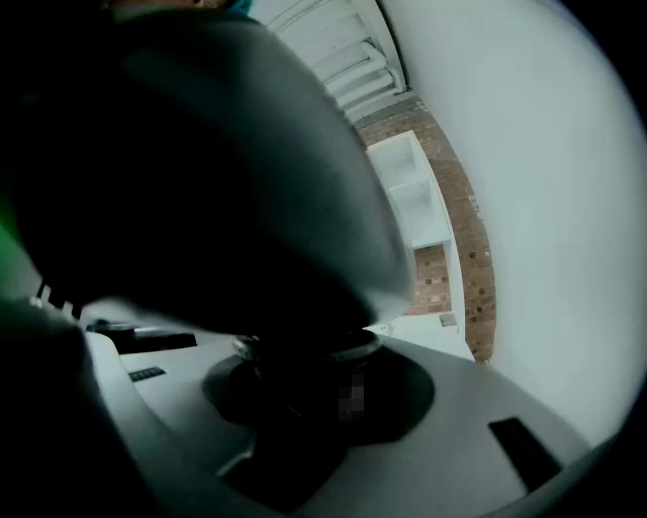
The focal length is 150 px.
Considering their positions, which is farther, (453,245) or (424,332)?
(424,332)

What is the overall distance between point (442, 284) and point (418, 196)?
1.922ft

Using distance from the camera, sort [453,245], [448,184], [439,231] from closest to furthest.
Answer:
[453,245] → [439,231] → [448,184]

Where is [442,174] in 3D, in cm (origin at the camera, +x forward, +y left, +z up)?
(83.4, -84.0, 56.0)

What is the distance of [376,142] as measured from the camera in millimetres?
1093

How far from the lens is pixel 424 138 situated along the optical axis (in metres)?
0.879

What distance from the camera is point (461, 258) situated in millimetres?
779

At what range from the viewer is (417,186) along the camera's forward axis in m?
0.718

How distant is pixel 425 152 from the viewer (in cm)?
88.7

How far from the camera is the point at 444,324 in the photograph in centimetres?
64.7

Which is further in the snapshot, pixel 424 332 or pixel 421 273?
pixel 421 273

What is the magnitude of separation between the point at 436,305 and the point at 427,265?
0.889 ft

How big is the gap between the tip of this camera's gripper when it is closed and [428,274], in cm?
105.5

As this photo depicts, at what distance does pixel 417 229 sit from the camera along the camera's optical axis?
34.52 inches

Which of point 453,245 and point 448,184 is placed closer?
point 453,245

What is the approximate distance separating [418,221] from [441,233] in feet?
0.865

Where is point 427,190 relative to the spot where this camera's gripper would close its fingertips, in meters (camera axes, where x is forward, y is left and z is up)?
(0.651, -0.624, 0.429)

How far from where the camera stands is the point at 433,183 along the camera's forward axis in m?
0.639

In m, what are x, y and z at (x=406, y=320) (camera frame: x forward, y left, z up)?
(0.869, -0.547, -0.424)

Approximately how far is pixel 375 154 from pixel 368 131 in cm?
56.7

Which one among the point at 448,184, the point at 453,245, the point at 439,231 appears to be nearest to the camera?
the point at 453,245

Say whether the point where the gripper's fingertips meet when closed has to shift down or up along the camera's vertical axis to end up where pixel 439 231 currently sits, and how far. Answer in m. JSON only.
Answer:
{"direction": "up", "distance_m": 0.174}

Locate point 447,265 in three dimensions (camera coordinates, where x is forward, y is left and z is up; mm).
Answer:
(766, -750, -66)

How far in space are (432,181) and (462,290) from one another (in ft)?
1.843

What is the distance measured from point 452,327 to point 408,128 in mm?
1439

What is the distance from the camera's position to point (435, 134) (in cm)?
82.7
